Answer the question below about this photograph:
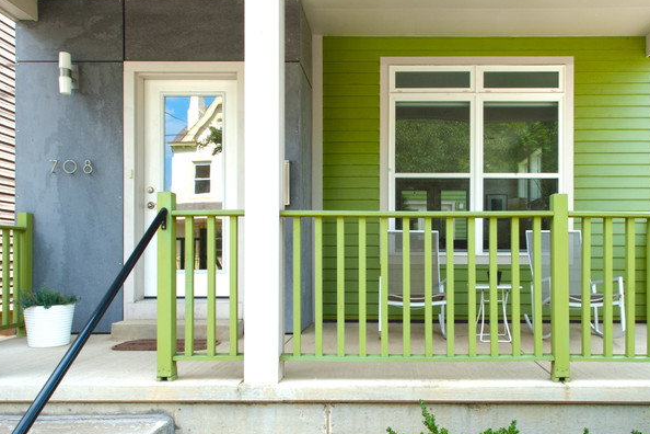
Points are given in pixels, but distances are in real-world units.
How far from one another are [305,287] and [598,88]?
3.09 meters

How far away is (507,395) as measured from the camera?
258cm

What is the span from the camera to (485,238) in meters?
5.02

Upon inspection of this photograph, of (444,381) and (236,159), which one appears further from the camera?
(236,159)

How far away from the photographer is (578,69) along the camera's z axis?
501cm

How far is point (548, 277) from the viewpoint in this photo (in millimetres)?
4096

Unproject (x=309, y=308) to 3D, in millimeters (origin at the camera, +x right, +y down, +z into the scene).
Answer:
(-124, 752, 4598)

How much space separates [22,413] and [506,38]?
4.56 meters

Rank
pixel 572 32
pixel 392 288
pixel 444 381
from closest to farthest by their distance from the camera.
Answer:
pixel 444 381 < pixel 392 288 < pixel 572 32

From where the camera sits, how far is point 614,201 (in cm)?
490

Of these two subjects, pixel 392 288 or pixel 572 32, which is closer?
pixel 392 288

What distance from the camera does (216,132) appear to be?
4524 mm

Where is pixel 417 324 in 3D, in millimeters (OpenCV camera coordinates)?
(788, 918, 4721)

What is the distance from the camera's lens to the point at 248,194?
8.90 ft

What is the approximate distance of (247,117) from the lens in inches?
108

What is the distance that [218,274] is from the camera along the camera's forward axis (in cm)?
453

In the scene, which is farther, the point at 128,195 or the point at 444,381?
the point at 128,195

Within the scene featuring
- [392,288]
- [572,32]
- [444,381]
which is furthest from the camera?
[572,32]

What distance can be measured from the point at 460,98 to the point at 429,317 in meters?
2.87

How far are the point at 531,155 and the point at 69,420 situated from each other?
13.4 feet

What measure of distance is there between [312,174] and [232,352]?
2395 mm

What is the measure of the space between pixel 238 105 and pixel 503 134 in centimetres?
230

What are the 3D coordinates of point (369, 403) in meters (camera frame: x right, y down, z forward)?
(0.21, 0.89, 2.64)
